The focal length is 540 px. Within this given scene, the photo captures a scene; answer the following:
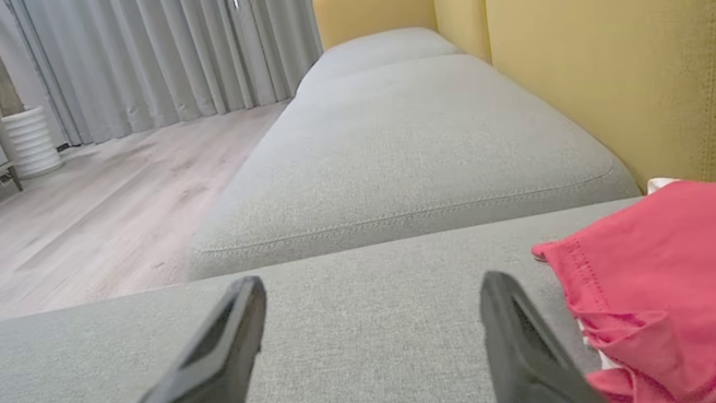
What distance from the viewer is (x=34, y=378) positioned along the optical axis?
0.35 metres

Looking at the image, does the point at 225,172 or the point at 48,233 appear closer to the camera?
the point at 48,233

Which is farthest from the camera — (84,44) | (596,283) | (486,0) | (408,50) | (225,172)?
(84,44)

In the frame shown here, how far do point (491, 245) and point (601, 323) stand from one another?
181mm

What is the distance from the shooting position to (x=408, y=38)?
2149mm

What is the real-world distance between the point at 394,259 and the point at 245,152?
2199mm

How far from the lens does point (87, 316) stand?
436mm

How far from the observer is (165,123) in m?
3.84

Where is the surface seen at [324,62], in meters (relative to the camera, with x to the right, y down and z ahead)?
(-0.133, -0.552, 2.211)

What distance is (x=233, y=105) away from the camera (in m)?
3.79

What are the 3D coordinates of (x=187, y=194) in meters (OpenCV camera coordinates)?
(-0.661, -0.023, 2.097)

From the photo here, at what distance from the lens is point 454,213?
0.59 metres

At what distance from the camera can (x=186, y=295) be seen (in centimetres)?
43.5

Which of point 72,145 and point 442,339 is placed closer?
point 442,339

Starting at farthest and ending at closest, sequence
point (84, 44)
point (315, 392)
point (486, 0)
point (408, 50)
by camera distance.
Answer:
point (84, 44) > point (408, 50) > point (486, 0) > point (315, 392)

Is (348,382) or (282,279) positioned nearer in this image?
(348,382)

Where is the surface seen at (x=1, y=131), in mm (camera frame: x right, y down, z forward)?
(-1869, -364, 2849)

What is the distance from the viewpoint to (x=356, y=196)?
2.095 ft

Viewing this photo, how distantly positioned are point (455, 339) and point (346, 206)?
352 millimetres

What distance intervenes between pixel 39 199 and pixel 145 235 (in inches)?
46.26

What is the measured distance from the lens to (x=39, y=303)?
143.1 cm

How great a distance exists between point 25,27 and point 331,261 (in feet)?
13.27

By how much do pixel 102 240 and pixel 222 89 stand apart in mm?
2144
